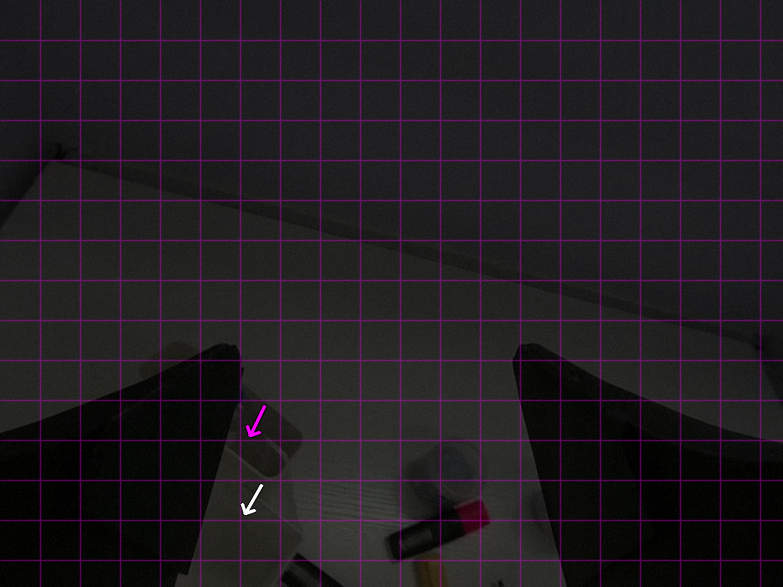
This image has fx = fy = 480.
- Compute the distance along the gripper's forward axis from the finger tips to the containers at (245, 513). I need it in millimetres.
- I'd say 24mm.
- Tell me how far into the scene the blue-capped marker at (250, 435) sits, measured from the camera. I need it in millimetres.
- The depth is 334mm.
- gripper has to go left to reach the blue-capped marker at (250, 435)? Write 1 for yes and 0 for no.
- 1
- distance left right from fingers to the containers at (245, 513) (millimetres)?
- Approximately 113mm to the left.
